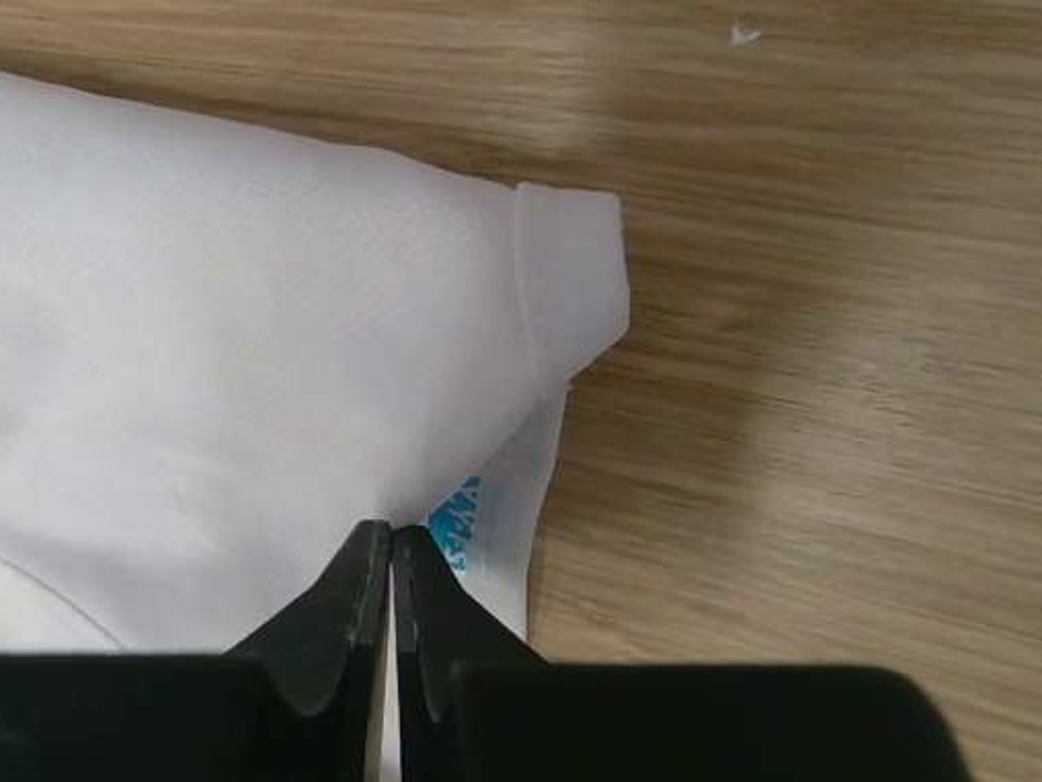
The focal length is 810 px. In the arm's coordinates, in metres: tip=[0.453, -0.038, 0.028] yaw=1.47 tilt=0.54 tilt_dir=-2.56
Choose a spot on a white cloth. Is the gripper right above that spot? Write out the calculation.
White cloth: at (93, 360)
Going straight down, the gripper lands at: (405, 515)
Error right in the picture: about -0.068 m
Error up in the picture: about 0.023 m
Picture right, in the arm's axes = (cos(yaw), sin(yaw)) = (cos(1.47), sin(1.47)) = (0.101, 0.995)
Picture up, in the arm's axes = (-sin(yaw), cos(yaw)) = (-0.995, 0.101)
Move = error right * picture right + error up * picture up = -0.068 * (0.101, 0.995) + 0.023 * (-0.995, 0.101) = (-0.030, -0.065) m
New position = tip + move = (0.453, -0.038) + (-0.030, -0.065) = (0.423, -0.103) m
Distance to move = sqrt((-0.030)^2 + (-0.065)^2) = 0.072 m
Lined up (within 0.02 m)? 0.072 >= 0.02, so no
